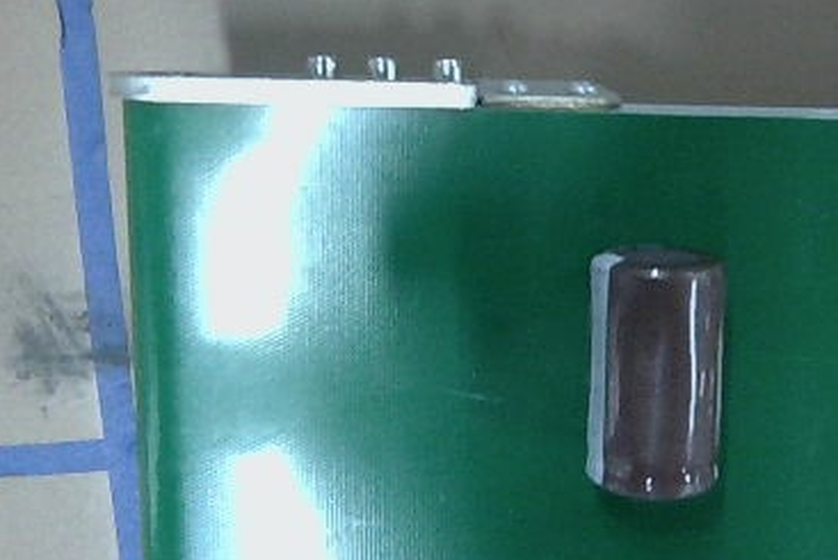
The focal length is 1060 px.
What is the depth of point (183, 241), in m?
0.242
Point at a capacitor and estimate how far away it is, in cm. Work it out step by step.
Location: (661, 298)
Edge pixels: (652, 499), (659, 248)
Apparent size = sqrt((659 - 652)**2 + (499 - 248)**2) = 251 px
True size ~ 5.9 cm
Depth = focal length * true size / apparent size = 1060 * 5.9 / 251 = 24.9 cm
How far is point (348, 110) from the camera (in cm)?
23.9
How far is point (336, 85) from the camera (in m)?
0.237
